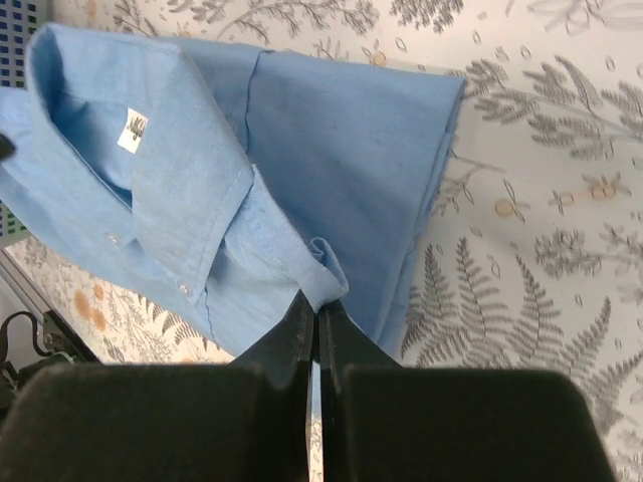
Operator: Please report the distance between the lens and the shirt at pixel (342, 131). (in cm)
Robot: 23.9 cm.
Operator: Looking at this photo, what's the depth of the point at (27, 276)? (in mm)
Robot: 592 mm.
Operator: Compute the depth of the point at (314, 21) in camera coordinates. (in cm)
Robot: 24.0 cm.
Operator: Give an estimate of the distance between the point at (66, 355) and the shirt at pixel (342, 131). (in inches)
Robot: 20.1 in.
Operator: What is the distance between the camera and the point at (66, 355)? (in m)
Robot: 0.529 m.
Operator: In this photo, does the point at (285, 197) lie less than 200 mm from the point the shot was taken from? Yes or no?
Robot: No.
